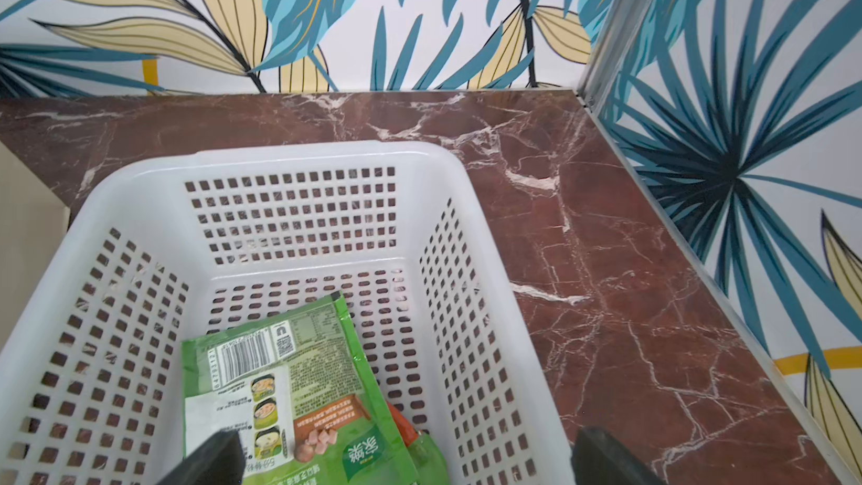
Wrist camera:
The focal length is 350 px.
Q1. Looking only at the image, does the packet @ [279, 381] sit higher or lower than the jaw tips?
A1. higher

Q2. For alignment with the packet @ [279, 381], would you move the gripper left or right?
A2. left

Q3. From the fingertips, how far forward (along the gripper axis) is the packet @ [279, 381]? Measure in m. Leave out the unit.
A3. 0.122

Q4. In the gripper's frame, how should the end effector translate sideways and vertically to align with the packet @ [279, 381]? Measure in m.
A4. left by 0.092 and down by 0.107

